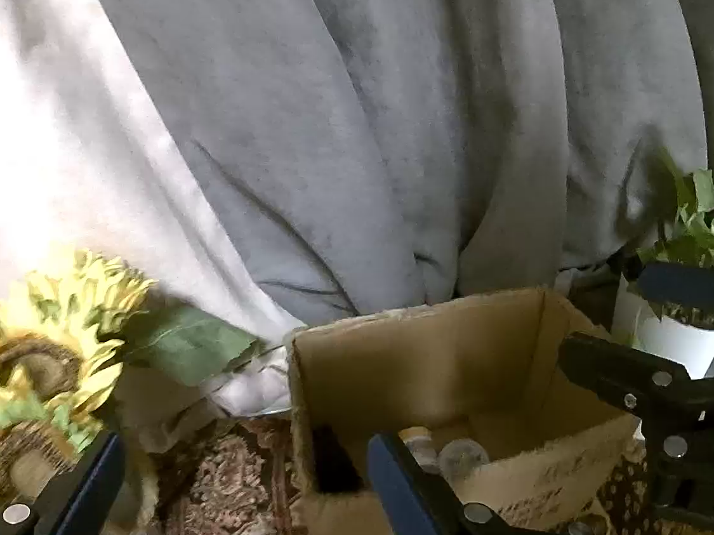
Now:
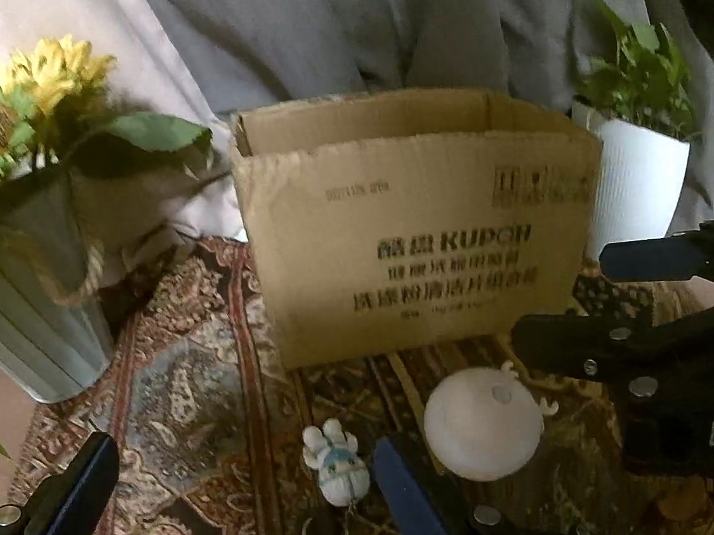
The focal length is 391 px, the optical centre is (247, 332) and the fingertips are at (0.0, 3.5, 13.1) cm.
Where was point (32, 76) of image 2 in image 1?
[62, 321]
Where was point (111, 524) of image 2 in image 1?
out of view
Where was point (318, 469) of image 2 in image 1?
out of view
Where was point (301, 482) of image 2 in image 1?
out of view
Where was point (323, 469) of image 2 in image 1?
out of view
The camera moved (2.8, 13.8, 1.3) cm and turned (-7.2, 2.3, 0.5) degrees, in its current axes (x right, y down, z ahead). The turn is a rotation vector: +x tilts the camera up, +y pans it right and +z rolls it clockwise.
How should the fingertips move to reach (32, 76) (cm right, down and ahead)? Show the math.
In image 1: (62, 321)
Lens distortion: too large to triangulate
Estimated depth ≈ 18.9 cm
Right of the camera ≈ -14.3 cm
Down from the camera ≈ -17.0 cm
From the fingertips = (right, down, depth) - fingertips = (-14.3, -17.0, 18.9) - (0.0, 3.5, 13.1) = (-14.3, -20.5, 5.8) cm
Between the fingers? no
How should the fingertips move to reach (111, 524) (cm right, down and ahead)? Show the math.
In image 1: out of view, so can't triangulate
Estimated depth ≈ 20.7 cm
Right of the camera ≈ -8.2 cm
Down from the camera ≈ 11.7 cm
From the fingertips = (right, down, depth) - fingertips = (-8.2, 11.7, 20.7) - (0.0, 3.5, 13.1) = (-8.2, 8.2, 7.6) cm
Between the fingers? no
